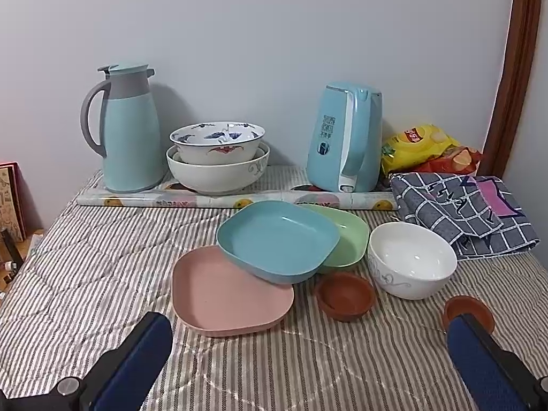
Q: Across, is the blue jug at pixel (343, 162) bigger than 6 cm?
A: Yes.
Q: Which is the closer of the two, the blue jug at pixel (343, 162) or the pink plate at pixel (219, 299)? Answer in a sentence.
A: Comparing the blue jug at pixel (343, 162) with the pink plate at pixel (219, 299), the nearer to the camera is the pink plate.
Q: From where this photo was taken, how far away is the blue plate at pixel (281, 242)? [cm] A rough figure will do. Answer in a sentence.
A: Seen from the camera, the blue plate at pixel (281, 242) lies at a depth of 44 cm.
